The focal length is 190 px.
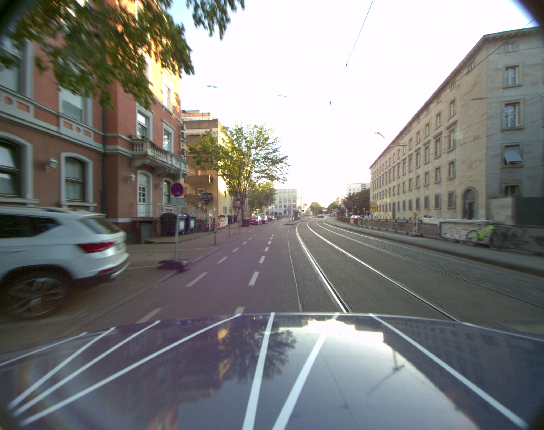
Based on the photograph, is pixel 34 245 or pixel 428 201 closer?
pixel 34 245

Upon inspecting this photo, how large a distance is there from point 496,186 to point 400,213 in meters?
25.4

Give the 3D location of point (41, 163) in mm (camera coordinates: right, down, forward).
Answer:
(-9212, -2129, 7581)

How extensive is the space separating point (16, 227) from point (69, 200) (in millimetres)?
8470

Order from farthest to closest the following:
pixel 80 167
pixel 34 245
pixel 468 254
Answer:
pixel 80 167, pixel 468 254, pixel 34 245

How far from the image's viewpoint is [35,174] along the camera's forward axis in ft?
24.3

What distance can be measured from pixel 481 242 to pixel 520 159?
22.1 meters

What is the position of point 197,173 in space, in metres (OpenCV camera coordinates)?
(-11.34, -6.53, 28.64)

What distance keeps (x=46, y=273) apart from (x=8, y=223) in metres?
0.91

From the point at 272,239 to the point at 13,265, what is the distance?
10.7m

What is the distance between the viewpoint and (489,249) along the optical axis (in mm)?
7310

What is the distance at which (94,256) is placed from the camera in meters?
3.16

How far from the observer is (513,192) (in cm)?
2003

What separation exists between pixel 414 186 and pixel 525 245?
123 feet

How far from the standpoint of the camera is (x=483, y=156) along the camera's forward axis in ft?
68.7

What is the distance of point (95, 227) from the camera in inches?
144

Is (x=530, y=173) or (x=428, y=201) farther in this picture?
(x=428, y=201)

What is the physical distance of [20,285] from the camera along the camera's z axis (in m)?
2.81

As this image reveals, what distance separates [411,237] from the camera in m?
11.6

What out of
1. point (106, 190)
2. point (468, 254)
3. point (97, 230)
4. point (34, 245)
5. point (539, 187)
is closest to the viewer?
point (34, 245)

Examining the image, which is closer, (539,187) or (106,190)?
(106,190)

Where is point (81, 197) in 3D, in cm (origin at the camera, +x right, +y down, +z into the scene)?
(-932, -93, 932)

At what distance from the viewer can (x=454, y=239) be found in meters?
9.26
